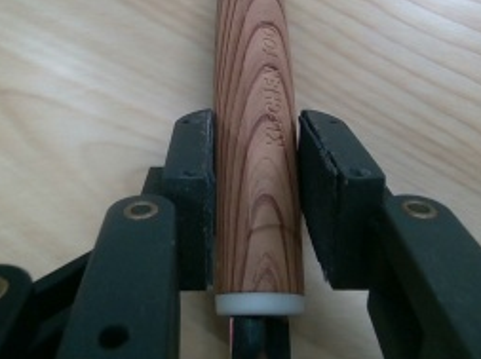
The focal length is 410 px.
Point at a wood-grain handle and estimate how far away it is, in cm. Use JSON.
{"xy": [257, 270], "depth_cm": 7.7}
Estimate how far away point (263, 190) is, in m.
0.084
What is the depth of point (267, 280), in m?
0.077
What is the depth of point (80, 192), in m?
0.110
